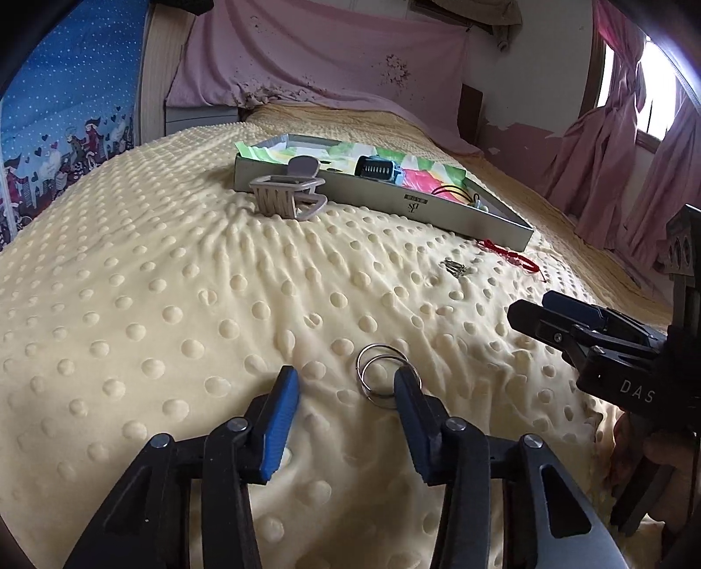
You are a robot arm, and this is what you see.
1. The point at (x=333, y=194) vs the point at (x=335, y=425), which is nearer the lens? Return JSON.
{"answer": "point at (x=335, y=425)"}
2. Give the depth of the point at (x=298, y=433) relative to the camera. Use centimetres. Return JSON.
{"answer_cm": 9.6}
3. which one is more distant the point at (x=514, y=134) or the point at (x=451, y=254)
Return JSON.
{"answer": "point at (x=514, y=134)"}
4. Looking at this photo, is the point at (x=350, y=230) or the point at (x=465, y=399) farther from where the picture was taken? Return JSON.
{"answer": "point at (x=350, y=230)"}
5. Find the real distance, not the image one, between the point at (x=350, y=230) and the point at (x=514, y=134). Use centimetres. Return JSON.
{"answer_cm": 167.5}
